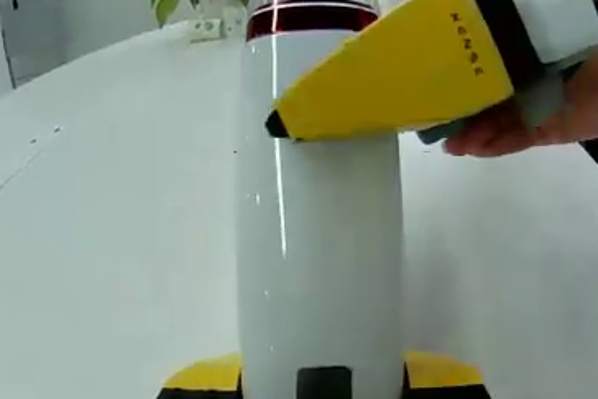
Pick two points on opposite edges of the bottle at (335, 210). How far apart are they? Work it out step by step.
Physical size ≈ 3.9 cm
Edges: (237, 210), (401, 210)
Apparent size = 401 - 237 = 164 px
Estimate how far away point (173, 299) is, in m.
0.151
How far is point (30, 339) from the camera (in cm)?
12.0
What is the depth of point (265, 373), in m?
0.074
